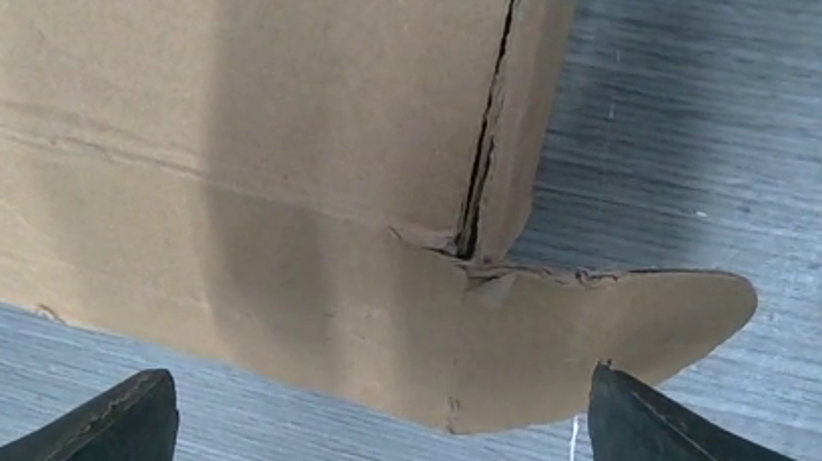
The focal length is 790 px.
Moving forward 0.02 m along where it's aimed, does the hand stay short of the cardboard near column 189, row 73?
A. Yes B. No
A

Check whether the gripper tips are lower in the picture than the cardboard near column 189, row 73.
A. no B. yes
B

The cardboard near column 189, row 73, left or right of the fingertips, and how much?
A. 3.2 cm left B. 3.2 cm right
A

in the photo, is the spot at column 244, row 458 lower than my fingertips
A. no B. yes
B

